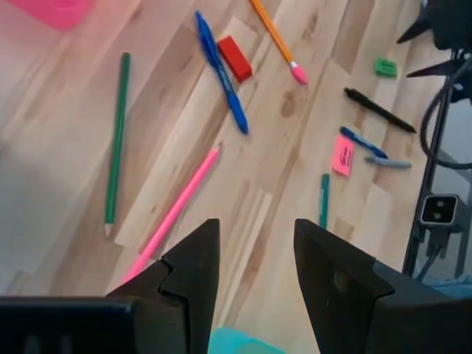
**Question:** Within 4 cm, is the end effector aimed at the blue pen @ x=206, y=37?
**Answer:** no

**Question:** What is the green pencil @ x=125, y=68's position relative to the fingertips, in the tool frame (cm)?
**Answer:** left by 11.5 cm, up by 5.2 cm, forward by 22.6 cm

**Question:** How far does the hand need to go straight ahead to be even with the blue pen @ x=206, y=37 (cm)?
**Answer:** approx. 27.8 cm

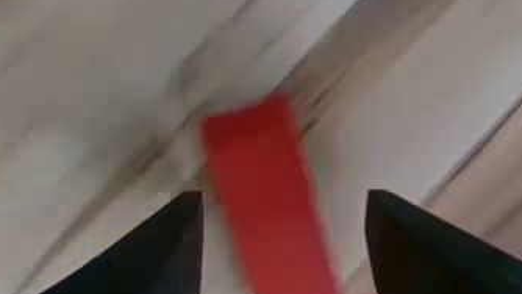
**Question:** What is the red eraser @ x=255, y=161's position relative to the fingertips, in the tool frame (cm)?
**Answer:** left by 0.8 cm, up by 0.8 cm, forward by 0.8 cm

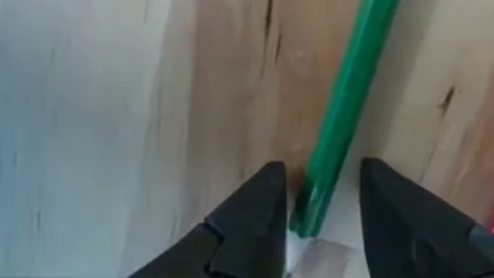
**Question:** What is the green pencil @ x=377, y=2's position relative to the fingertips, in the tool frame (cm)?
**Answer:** right by 0.8 cm, up by 4.2 cm, back by 0.2 cm

